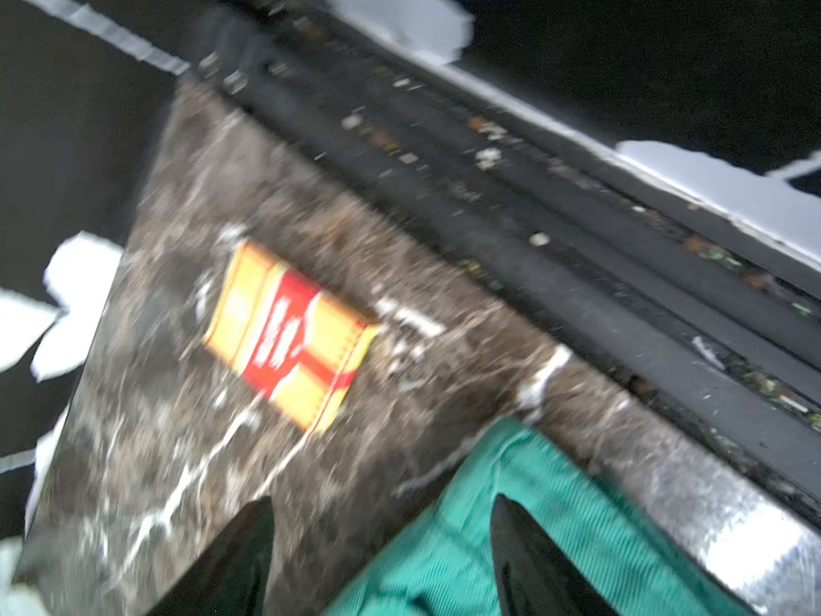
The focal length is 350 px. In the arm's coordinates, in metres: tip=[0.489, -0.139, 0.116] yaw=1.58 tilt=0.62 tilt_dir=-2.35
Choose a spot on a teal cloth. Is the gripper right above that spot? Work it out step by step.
Teal cloth: at (431, 574)
Going straight down, the gripper lands at: (460, 412)
Offset right in the picture ≈ -0.004 m
Offset up in the picture ≈ -0.060 m
Picture right, in the arm's axes = (cos(yaw), sin(yaw)) = (cos(1.58), sin(1.58)) = (-0.009, 1.000)
Picture up, in the arm's axes = (-sin(yaw), cos(yaw)) = (-1.000, -0.009)
Move = offset right · picture right + offset up · picture up = -0.004 · (-0.009, 1.000) + (-0.060) · (-1.000, -0.009) = (0.060, -0.003) m
Goal = tip + move = (0.489, -0.139) + (0.060, -0.003) = (0.549, -0.142) m
Distance to move = √(0.060² + (-0.003)²) = 0.060 m
Lined up (within 0.02 m)? 0.060 ≥ 0.02, so no
